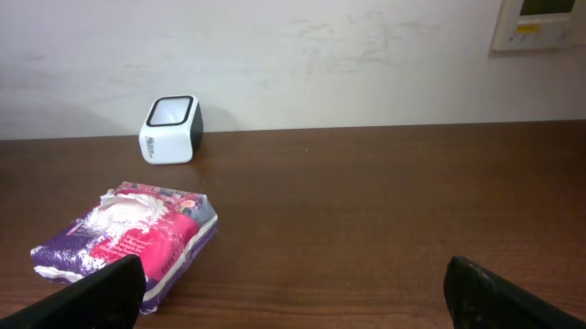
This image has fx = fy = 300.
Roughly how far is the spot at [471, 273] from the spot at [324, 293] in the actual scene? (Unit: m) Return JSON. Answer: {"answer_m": 0.219}
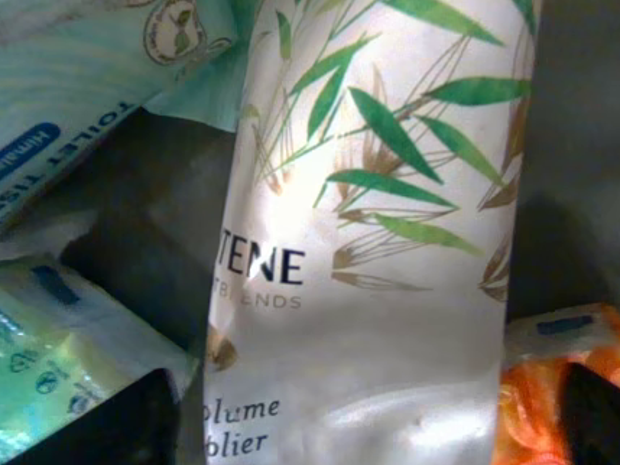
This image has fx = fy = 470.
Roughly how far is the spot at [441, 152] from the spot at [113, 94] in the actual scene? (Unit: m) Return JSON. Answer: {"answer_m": 0.062}
